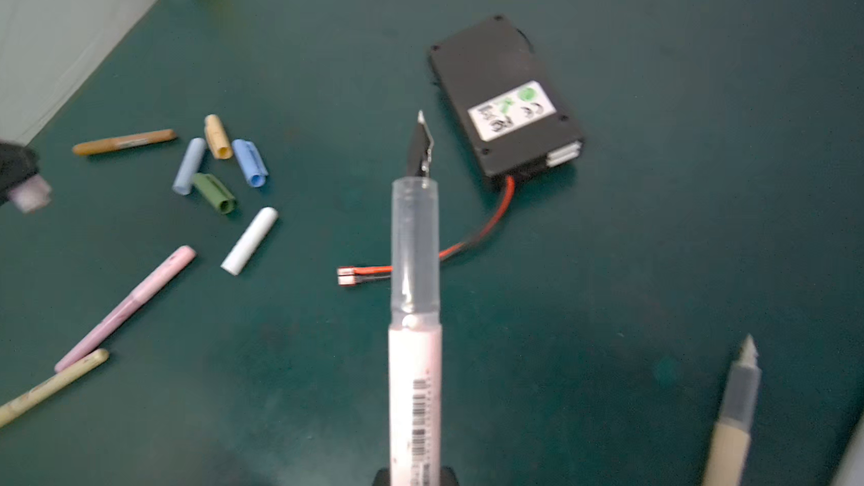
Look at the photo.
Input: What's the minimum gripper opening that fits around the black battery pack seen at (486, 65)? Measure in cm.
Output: 6.9 centimeters
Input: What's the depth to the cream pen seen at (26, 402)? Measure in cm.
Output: 27.2 centimeters
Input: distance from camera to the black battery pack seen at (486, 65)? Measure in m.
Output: 0.261 meters
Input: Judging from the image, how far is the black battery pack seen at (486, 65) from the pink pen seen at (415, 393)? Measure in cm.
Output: 26.2 centimeters
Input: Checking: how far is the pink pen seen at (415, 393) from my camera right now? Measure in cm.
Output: 8.0 centimeters
